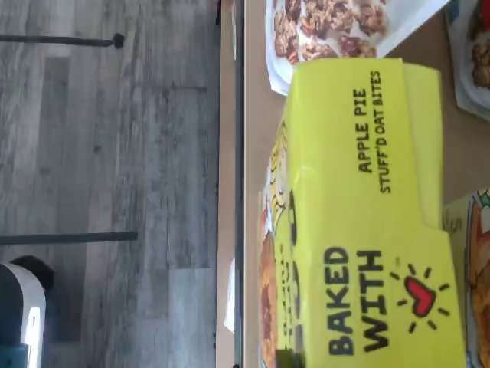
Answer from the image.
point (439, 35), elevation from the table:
0 mm
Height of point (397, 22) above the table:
113 mm
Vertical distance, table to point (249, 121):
0 mm
